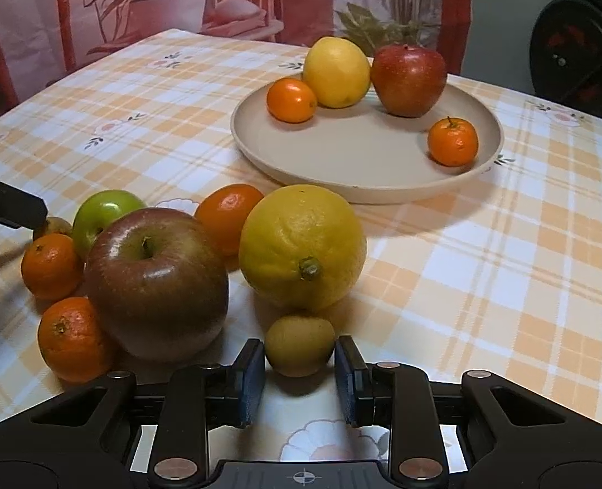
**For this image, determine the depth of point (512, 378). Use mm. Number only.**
158

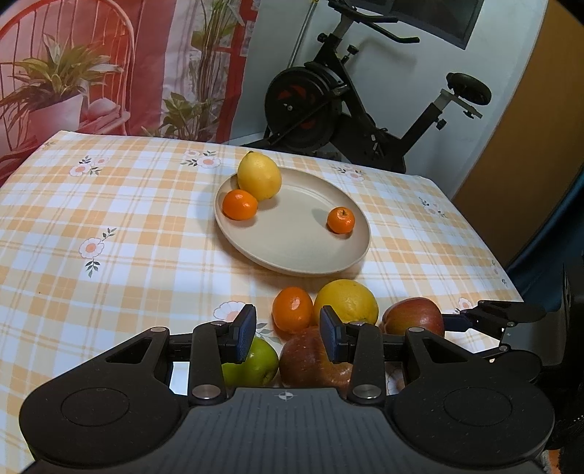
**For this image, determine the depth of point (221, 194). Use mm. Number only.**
318

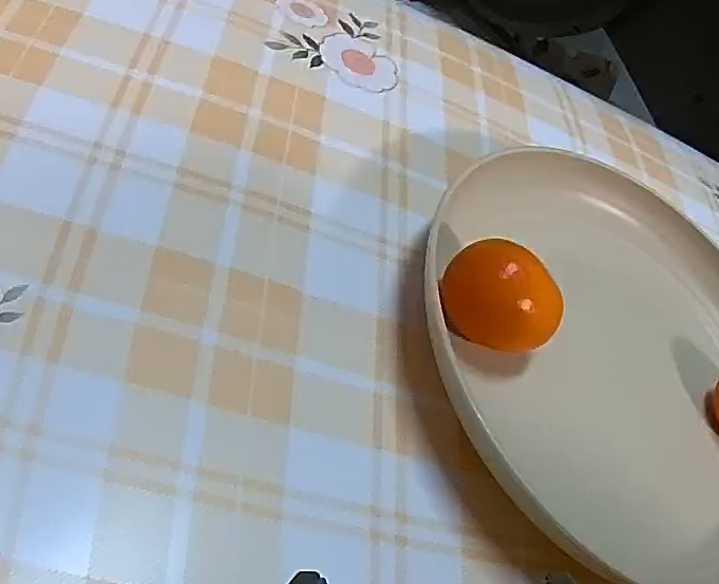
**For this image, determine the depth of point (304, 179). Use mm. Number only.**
281

